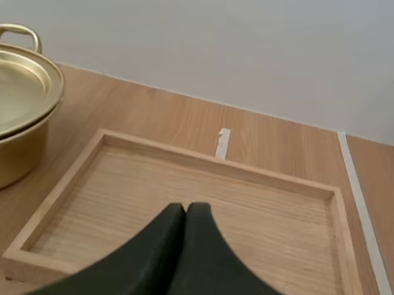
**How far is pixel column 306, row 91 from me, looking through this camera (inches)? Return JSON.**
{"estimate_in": 18.6}

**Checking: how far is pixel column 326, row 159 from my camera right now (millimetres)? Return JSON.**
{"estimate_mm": 445}

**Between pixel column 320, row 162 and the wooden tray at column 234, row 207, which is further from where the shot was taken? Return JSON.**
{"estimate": "pixel column 320, row 162"}

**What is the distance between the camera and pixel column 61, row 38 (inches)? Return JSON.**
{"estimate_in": 19.5}

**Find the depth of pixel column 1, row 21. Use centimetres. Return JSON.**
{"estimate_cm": 49.8}

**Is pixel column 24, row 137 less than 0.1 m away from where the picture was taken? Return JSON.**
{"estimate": false}

